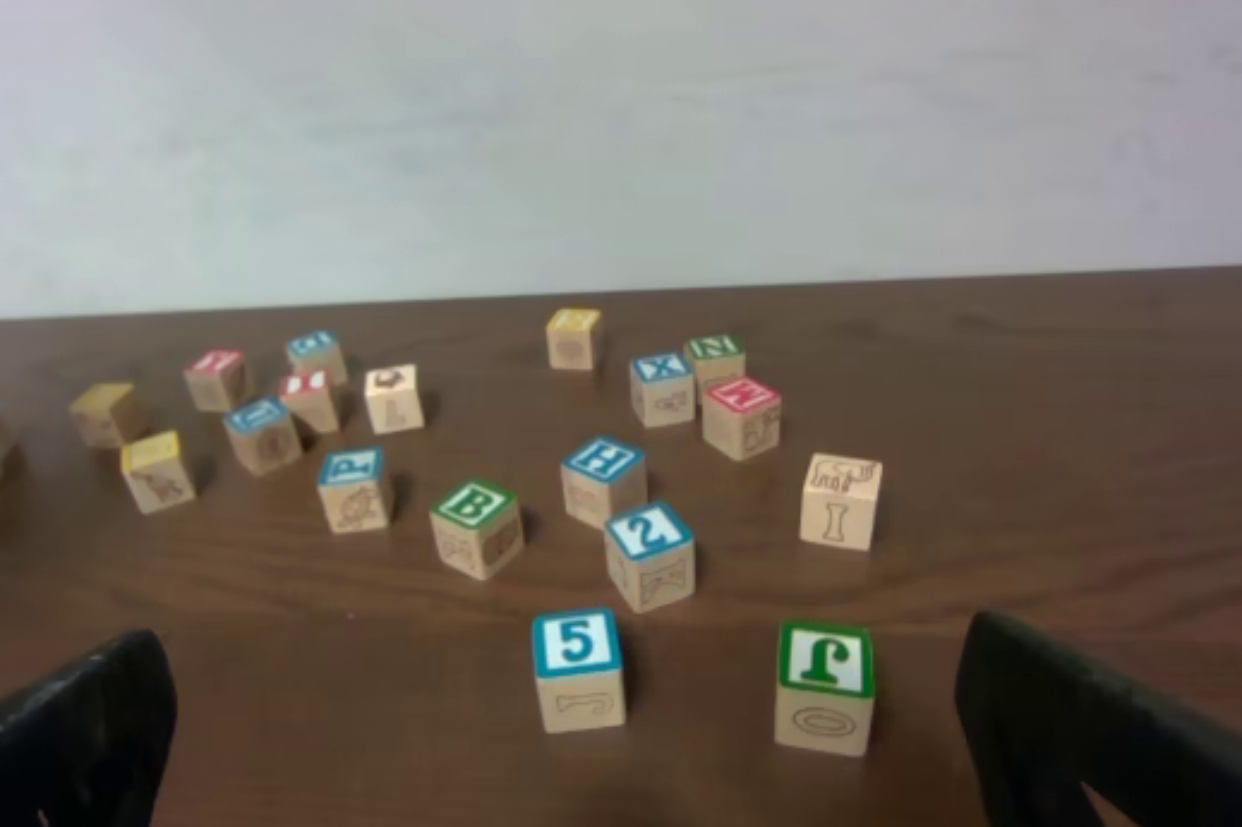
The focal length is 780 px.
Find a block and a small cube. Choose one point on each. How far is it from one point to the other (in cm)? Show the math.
Block: at (826, 684), depth ≈ 25.0 cm
Small cube: at (840, 490), depth ≈ 33.1 cm
Gap in the image plane ≈ 6.5 cm
Depth gap = 33.1 - 25.0 = 8.1 cm
Total distance = √(gap in the image plane² + depth gap²) = √(6.5² + 8.1²) = 10.4 cm
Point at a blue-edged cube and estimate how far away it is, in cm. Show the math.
Position in the image: (607, 466)
Opposite edges: (562, 481), (646, 481)
Apparent size = 646 - 562 = 84 px
Physical size ≈ 3.9 cm
Depth = focal length · physical size / apparent size = 780 · 3.9 / 84 = 36.2 cm
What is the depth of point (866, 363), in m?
0.48
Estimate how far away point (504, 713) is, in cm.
29.0
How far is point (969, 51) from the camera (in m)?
0.50
